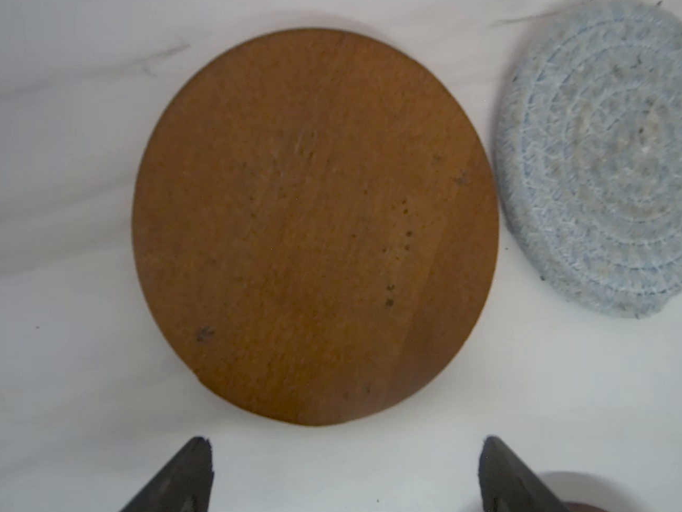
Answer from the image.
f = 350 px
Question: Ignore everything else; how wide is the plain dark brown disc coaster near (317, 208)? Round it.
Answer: Approximately 10 centimeters.

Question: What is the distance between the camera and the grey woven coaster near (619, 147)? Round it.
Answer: Approximately 12 centimeters.

